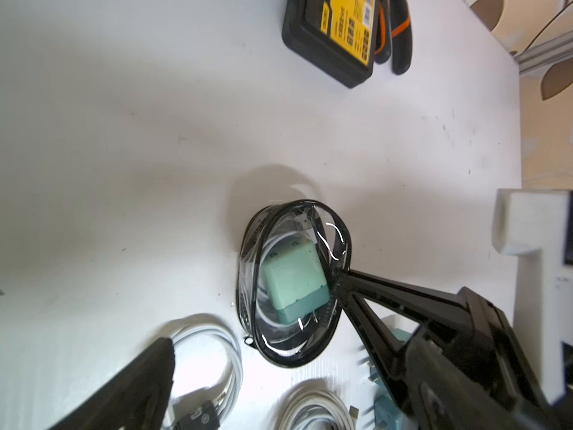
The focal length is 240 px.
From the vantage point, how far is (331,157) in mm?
223

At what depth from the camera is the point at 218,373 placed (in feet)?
0.543

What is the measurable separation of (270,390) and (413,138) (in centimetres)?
29.4

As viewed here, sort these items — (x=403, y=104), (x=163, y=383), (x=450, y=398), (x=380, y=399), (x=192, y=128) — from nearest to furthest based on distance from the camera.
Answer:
(x=450, y=398) < (x=163, y=383) < (x=192, y=128) < (x=380, y=399) < (x=403, y=104)

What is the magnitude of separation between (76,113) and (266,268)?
134 mm

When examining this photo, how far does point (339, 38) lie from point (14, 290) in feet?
0.849

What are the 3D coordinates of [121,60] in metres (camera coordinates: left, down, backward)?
(0.097, -0.085, -0.142)

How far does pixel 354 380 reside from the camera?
23.1cm

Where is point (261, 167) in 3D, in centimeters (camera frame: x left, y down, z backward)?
(1.9, -3.4, -18.6)

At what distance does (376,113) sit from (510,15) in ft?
1.449

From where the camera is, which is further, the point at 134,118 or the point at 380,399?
the point at 380,399

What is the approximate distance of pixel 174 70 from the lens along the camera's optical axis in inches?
6.17

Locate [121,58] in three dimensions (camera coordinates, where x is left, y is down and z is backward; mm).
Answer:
(97, -86, -142)

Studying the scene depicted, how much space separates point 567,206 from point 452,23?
381 millimetres

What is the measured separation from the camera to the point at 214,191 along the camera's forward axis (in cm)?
16.7

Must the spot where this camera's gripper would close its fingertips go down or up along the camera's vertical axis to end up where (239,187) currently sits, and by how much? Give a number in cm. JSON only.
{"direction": "up", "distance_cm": 6.9}

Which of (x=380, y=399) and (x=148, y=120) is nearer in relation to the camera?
(x=148, y=120)

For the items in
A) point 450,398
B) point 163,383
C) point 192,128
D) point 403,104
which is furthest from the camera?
point 403,104

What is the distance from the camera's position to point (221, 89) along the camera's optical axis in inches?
6.78

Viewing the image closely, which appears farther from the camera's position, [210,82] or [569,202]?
[210,82]

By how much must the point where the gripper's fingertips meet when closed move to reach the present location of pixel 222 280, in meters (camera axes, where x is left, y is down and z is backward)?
(0.047, -0.008, -0.074)

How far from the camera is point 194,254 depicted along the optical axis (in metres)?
0.160

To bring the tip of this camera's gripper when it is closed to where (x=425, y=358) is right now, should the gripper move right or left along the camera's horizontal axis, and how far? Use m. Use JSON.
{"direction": "right", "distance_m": 0.046}

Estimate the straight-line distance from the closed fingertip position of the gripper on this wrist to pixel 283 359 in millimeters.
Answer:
77

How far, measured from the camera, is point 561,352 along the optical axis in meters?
0.118

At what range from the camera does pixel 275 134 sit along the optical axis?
0.635ft

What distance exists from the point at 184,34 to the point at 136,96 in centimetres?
5.3
